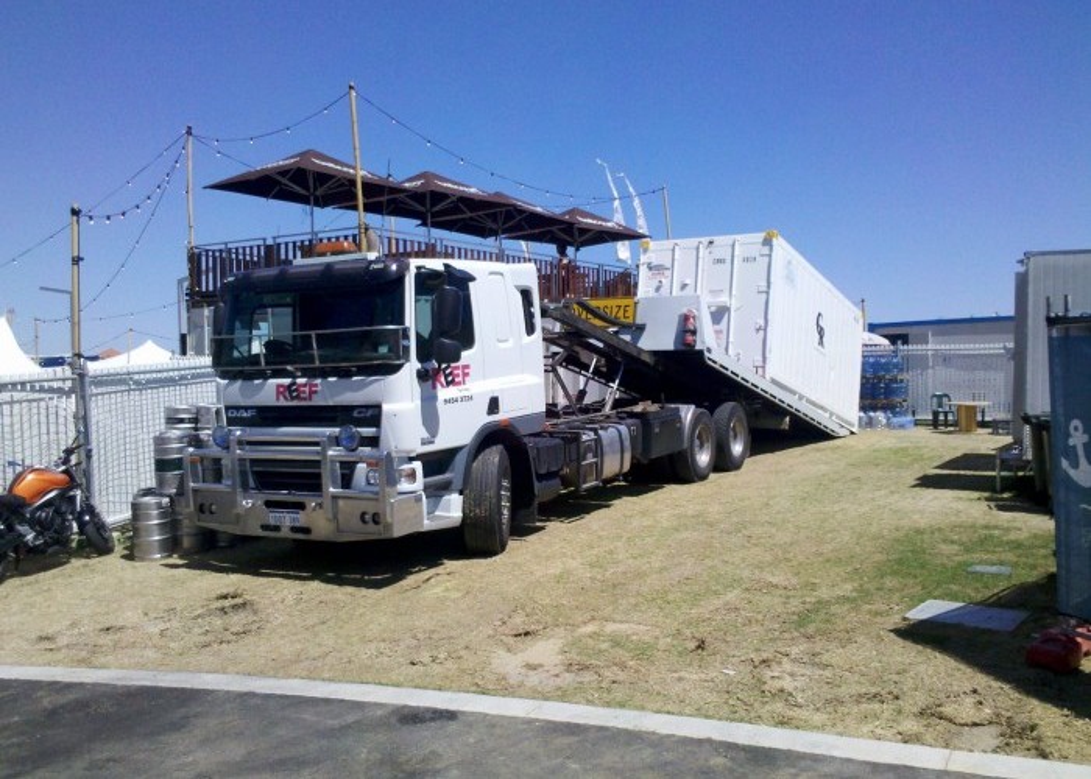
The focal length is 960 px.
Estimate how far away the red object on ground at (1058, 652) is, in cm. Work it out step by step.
Endpoints: (1025, 654), (1084, 654)
Physical size: about 34.2 cm
Apparent size = 1084 - 1025 = 59 px
Distance = focal length * physical size / apparent size = 960 * 34.2 / 59 = 556.5 cm
